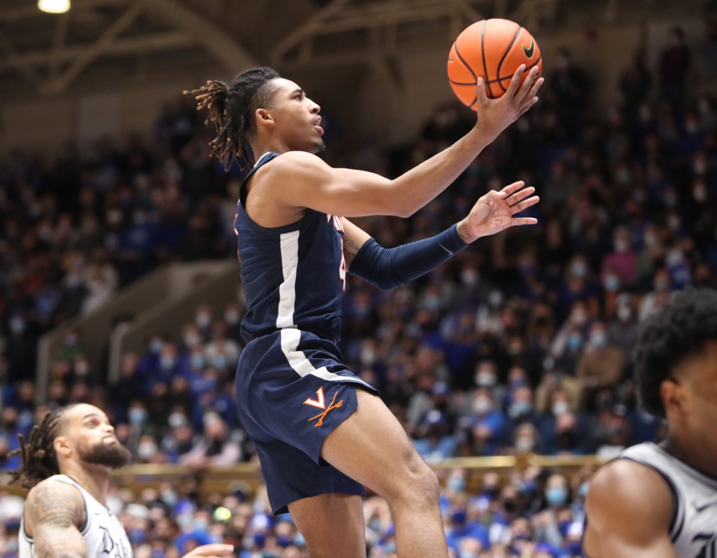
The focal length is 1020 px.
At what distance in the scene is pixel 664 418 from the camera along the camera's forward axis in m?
2.80

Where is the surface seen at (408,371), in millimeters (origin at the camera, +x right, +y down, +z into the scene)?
(637, 1182, 13062)

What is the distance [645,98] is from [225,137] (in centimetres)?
1331

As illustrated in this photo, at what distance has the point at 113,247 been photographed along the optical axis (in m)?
20.3

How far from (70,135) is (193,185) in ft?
19.6

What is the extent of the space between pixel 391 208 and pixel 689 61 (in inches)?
557

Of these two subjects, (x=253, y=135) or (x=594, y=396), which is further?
(x=594, y=396)

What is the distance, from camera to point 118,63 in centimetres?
2400

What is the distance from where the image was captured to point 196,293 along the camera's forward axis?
18.7 m

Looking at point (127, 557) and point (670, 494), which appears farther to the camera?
point (127, 557)

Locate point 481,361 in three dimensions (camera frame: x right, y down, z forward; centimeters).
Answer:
(154, 103, 1277)

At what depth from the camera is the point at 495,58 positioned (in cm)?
401

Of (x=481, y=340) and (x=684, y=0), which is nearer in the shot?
(x=481, y=340)

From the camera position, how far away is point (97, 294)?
1947 cm

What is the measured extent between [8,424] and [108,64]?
11.5 metres

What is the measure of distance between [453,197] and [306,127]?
12.3m

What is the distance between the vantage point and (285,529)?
9.43 metres

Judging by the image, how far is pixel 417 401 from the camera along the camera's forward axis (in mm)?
12430

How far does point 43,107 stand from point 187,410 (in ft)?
42.2

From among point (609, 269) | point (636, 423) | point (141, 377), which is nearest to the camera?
point (636, 423)

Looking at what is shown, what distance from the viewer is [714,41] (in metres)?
16.3

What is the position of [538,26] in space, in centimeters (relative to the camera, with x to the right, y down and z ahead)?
(323, -454, 1844)

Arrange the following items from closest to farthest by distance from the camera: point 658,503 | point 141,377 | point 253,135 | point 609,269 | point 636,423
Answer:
1. point 658,503
2. point 253,135
3. point 636,423
4. point 609,269
5. point 141,377
